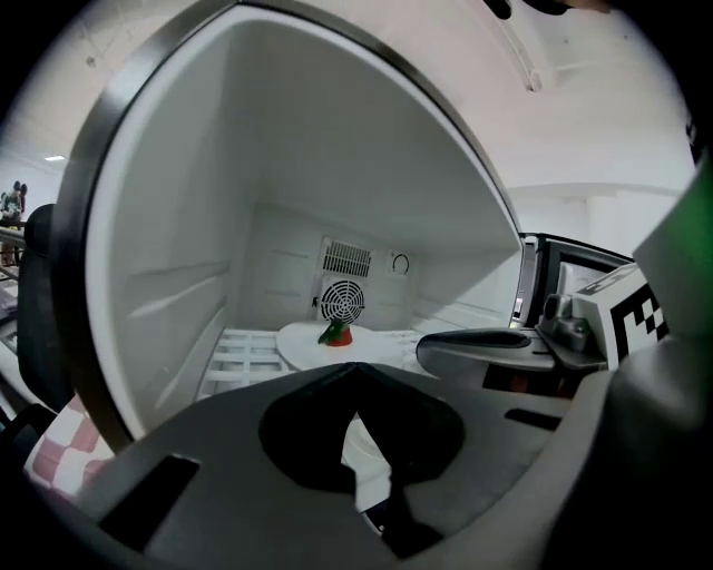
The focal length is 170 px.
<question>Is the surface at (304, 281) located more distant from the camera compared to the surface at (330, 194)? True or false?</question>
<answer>True.</answer>
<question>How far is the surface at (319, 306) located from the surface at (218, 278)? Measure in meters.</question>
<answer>Approx. 0.149 metres.</answer>
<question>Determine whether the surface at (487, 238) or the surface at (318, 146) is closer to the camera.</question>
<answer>The surface at (318, 146).</answer>
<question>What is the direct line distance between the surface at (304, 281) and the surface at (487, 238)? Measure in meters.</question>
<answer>Approx. 0.267 metres.</answer>
